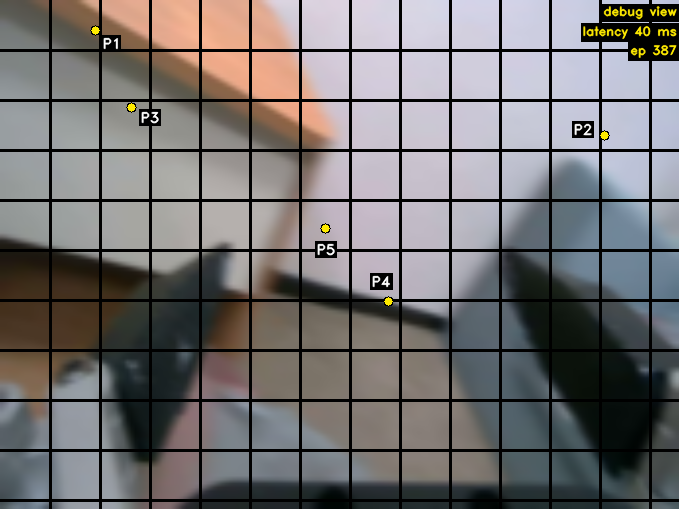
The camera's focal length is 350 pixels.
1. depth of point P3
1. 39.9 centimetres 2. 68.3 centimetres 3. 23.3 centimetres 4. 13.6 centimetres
3
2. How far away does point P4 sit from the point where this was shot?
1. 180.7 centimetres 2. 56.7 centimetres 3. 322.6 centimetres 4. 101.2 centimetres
4
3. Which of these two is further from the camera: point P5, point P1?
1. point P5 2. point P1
1
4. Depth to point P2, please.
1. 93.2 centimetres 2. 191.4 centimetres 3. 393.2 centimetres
1
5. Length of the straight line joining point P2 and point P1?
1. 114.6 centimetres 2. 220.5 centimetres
1
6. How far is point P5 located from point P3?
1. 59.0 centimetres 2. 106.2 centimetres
1
